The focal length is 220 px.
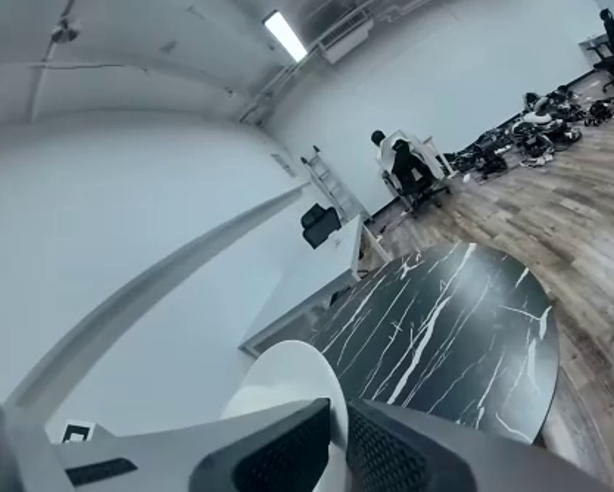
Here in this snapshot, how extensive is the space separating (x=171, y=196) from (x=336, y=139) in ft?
11.052

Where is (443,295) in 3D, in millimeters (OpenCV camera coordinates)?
(315, 107, 443)

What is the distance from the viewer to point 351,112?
12.785 ft

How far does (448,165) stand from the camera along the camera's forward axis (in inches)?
121.90

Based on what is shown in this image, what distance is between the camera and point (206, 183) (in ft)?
6.838

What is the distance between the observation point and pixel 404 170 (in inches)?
101.45

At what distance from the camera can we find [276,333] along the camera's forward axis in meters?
1.668

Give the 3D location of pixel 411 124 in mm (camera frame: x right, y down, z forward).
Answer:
(1811, -2289, 3630)

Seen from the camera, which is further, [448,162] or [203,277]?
[448,162]

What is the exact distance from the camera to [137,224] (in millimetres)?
1299

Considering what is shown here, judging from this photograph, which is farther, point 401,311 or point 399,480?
point 401,311

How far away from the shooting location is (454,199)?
2.430m

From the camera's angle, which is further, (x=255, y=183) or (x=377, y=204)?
(x=377, y=204)

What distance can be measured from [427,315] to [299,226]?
281.3 cm

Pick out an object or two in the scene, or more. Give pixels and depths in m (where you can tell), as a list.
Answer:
- plate (287, 383)
- person (410, 167): 2.549 m
- table (451, 333): 0.345 m

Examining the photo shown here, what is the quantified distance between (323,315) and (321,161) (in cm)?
399.0

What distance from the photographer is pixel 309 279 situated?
1.332 m

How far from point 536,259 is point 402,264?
1.062m
